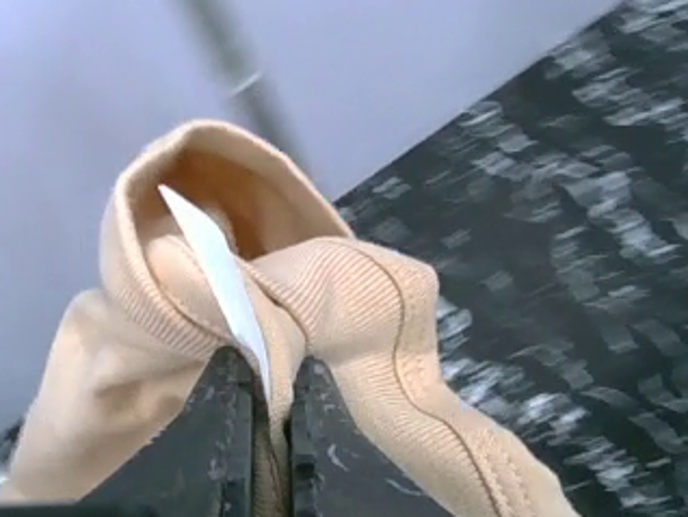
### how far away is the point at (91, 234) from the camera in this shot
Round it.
~29 inches

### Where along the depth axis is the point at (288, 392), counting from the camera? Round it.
~5 inches

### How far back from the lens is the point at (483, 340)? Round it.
~30 inches

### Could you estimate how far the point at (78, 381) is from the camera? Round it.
~6 inches

